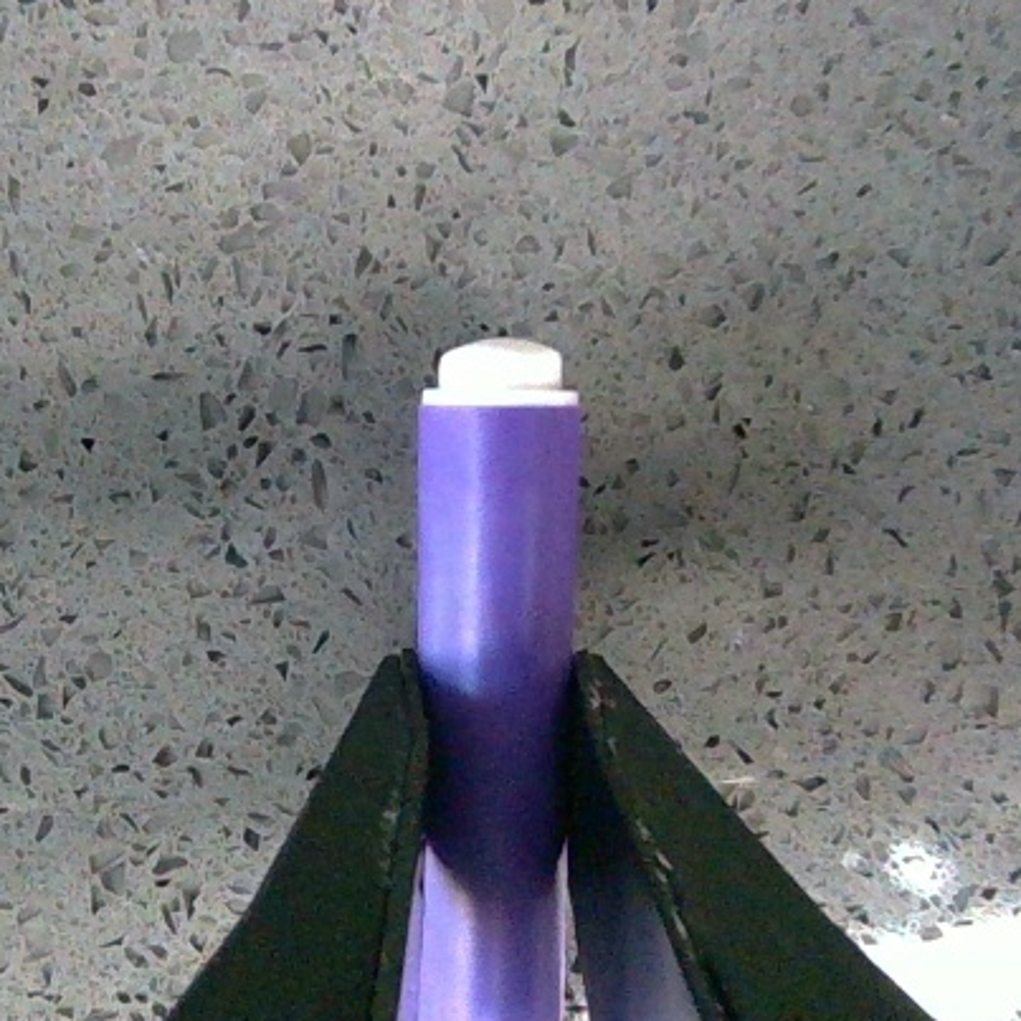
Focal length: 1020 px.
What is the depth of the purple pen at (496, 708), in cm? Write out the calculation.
True size ≈ 1.2 cm
Endpoints: (429, 706), (560, 711)
Size in the image = √((560 − 429)² + (711 − 706)²) = 131 px
Distance from the camera = focal length × true size ÷ size in the image = 1020 × 1.2 ÷ 131 = 9.3 cm
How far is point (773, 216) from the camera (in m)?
0.111
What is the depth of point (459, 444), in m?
0.090
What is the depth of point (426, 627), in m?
0.094
